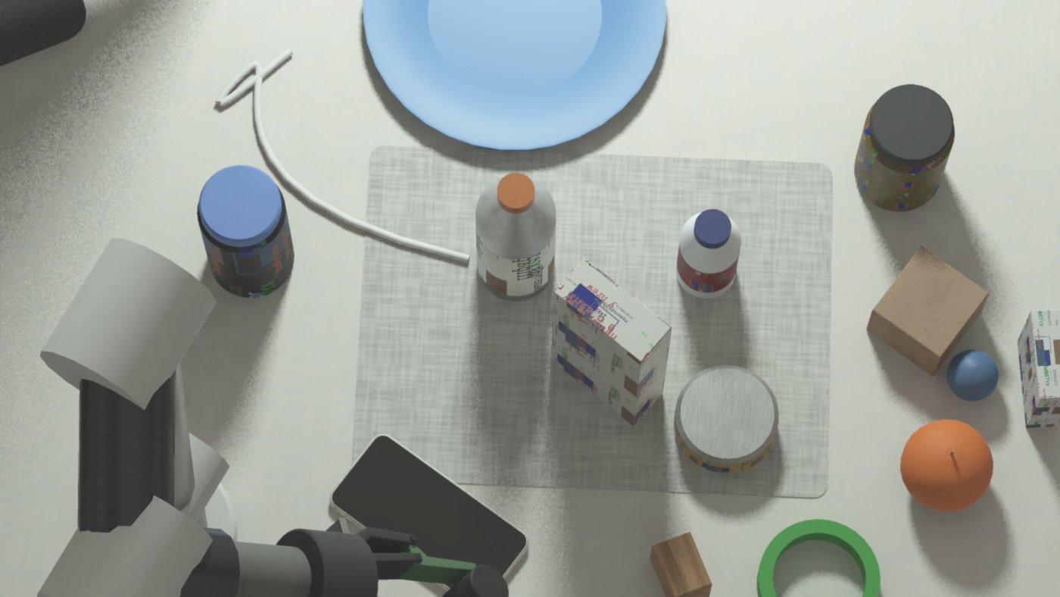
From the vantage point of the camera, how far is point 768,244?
298.1cm

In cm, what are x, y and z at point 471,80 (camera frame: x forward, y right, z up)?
(302.2, -5.0, 18.6)

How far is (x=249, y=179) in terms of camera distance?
2848 millimetres

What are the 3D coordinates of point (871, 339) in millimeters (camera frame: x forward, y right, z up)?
(2956, 285, -34)

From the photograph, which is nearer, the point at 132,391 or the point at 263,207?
the point at 132,391

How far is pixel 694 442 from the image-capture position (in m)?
2.890

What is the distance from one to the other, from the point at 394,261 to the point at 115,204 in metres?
0.242

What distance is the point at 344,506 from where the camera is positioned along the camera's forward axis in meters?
2.900

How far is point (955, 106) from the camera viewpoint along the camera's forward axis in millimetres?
3021

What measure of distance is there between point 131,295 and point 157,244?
697 mm

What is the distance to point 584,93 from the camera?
3.011 meters

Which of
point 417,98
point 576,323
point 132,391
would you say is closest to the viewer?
point 132,391

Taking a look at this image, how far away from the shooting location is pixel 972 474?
285.4 centimetres

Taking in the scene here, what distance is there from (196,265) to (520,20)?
35.0 centimetres

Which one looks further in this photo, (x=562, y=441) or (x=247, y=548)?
(x=562, y=441)

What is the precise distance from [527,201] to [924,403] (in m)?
0.395

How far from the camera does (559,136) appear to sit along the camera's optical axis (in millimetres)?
2993

